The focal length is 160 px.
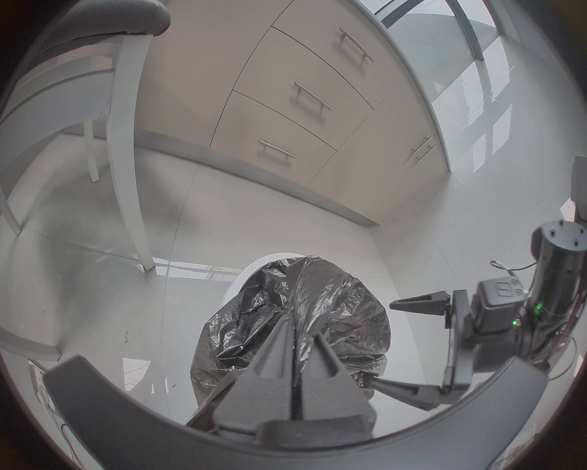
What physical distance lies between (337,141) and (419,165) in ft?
1.82

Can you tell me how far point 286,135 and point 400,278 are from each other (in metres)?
1.13

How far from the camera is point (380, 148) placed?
0.61 metres

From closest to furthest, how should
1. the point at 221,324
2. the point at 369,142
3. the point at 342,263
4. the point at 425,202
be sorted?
the point at 221,324
the point at 369,142
the point at 342,263
the point at 425,202

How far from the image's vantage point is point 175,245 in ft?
1.21

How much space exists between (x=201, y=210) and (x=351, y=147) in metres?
0.63

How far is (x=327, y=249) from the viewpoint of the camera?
0.76 metres

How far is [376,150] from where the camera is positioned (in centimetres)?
61.6

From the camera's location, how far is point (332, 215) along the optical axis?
1017 mm

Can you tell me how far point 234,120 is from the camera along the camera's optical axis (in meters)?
0.44

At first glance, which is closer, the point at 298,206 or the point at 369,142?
the point at 369,142

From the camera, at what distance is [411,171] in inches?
29.05

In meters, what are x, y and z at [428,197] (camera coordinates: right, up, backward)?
(0.943, 0.267, -0.880)

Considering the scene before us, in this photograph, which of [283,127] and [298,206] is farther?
[298,206]

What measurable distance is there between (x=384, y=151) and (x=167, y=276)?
92.9 centimetres

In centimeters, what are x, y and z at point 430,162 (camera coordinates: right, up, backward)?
(80.0, 42.4, -69.0)

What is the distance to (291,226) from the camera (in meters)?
0.70

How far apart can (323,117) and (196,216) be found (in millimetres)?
550

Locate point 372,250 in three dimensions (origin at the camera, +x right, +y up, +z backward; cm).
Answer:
(58.4, -10.8, -109.3)

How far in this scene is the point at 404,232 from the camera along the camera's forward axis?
1009mm

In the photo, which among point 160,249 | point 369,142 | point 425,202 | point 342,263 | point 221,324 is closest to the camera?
point 221,324

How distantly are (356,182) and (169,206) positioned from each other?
2.681 ft

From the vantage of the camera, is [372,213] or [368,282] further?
[372,213]
